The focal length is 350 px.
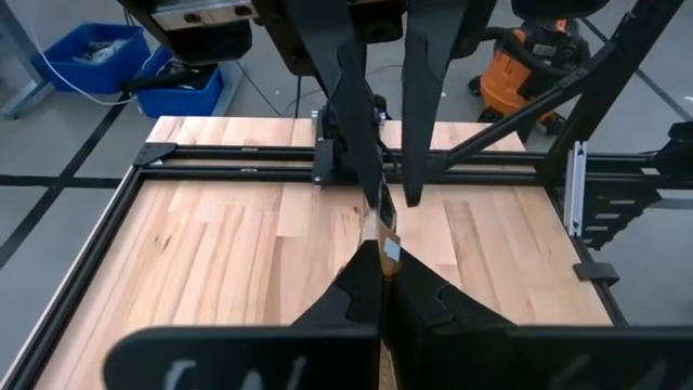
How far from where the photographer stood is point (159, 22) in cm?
13.5

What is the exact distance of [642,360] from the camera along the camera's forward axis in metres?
0.035

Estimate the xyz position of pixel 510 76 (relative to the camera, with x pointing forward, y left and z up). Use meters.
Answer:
(1.973, -0.913, 0.690)

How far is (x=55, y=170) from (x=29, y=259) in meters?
0.573

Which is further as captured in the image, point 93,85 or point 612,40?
point 93,85

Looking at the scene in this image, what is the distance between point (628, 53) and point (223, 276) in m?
0.623

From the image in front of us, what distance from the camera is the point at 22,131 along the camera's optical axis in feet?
6.596

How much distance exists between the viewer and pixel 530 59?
1.827 metres

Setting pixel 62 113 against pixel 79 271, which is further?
pixel 62 113

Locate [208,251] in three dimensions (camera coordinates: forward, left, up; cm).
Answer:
(52.9, 21.3, -8.1)

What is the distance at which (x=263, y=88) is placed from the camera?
2383 millimetres

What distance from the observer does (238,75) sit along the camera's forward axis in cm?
240.3

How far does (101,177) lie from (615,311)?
6.955 ft

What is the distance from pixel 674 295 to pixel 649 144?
114.3 centimetres

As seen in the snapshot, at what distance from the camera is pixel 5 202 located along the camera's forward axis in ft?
5.435

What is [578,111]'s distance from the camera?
1.735 feet

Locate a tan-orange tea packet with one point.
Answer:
(379, 233)

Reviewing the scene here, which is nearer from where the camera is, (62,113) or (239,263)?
(239,263)
